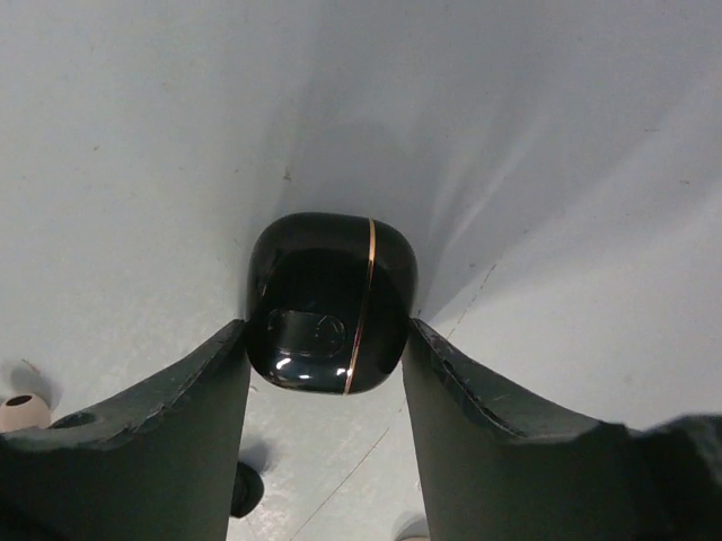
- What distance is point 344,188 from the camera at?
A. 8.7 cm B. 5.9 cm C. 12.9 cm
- C.
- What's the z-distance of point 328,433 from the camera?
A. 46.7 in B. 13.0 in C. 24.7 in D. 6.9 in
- D.
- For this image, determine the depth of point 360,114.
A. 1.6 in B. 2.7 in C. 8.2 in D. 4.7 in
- D.
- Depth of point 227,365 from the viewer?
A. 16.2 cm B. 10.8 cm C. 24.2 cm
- B.
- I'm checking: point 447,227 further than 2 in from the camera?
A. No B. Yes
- B.
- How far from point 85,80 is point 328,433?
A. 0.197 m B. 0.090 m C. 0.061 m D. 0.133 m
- D.
